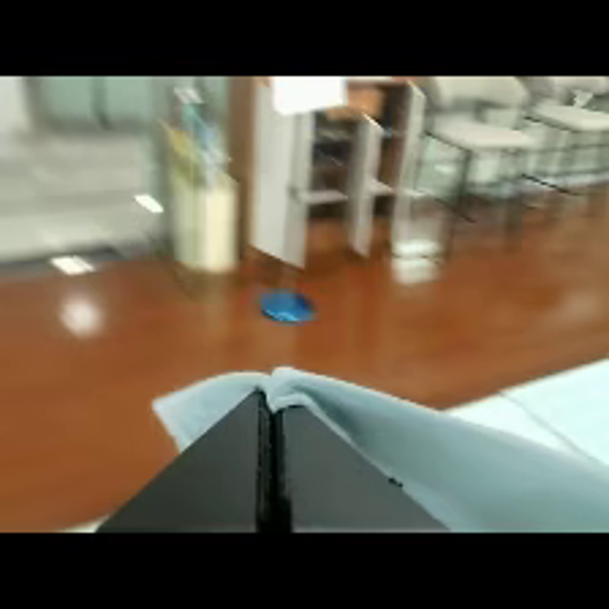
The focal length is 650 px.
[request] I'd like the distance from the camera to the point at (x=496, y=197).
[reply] Roughly 12.4 feet.
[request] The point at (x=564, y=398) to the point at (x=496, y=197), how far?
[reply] approx 9.2 feet
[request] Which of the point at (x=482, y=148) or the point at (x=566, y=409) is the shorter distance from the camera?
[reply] The point at (x=566, y=409) is closer to the camera.
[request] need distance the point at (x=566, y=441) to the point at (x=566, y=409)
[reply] About 0.3 feet apart.
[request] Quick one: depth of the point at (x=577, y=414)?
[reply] I'd estimate 3.9 feet.
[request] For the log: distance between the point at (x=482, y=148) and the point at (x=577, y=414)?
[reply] They're about 7.0 feet apart.
